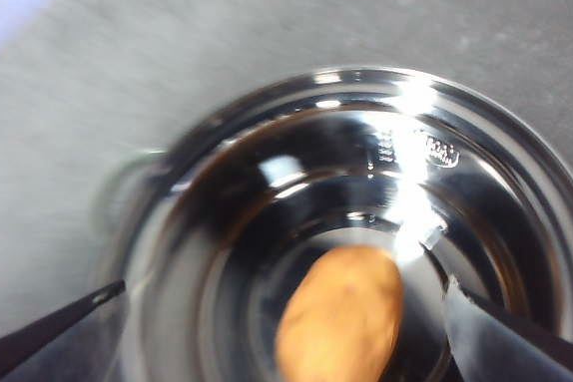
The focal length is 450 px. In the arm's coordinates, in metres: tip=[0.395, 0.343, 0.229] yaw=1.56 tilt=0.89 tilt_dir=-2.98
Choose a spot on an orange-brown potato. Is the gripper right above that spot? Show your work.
Orange-brown potato: pixel (341, 330)
Going straight down, the gripper lands at: (328, 357)
Gap right in the image: about 0.008 m
Gap up in the image: about 0.012 m
Image right, in the arm's axes = (cos(yaw), sin(yaw)) = (cos(1.56), sin(1.56)) = (0.011, 1.000)
Image up, in the arm's axes = (-sin(yaw), cos(yaw)) = (-1.000, 0.011)
Move = gap right * image right + gap up * image up = 0.008 * (0.011, 1.000) + 0.012 * (-1.000, 0.011) = (-0.012, 0.008) m
Goal = tip + move = (0.395, 0.343) + (-0.012, 0.008) = (0.383, 0.351) m
Length of the move = sqrt((-0.012)^2 + 0.008^2) = 0.014 m
Lined up (within 0.02 m)? 0.014 < 0.02, so yes
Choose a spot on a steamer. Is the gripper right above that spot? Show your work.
Steamer: pixel (519, 178)
Going straight down, the gripper lands at: (328, 357)
Gap right in the image: about 0.094 m
Gap up in the image: about 0.069 m
Image right, in the arm's axes = (cos(yaw), sin(yaw)) = (cos(1.56), sin(1.56)) = (0.011, 1.000)
Image up, in the arm's axes = (-sin(yaw), cos(yaw)) = (-1.000, 0.011)
Move = gap right * image right + gap up * image up = 0.094 * (0.011, 1.000) + 0.069 * (-1.000, 0.011) = (-0.068, 0.095) m
Goal = tip + move = (0.395, 0.343) + (-0.068, 0.095) = (0.327, 0.438) m
Length of the move = sqrt((-0.068)^2 + 0.095^2) = 0.117 m
Lined up (within 0.02 m)? 0.117 >= 0.02, so no
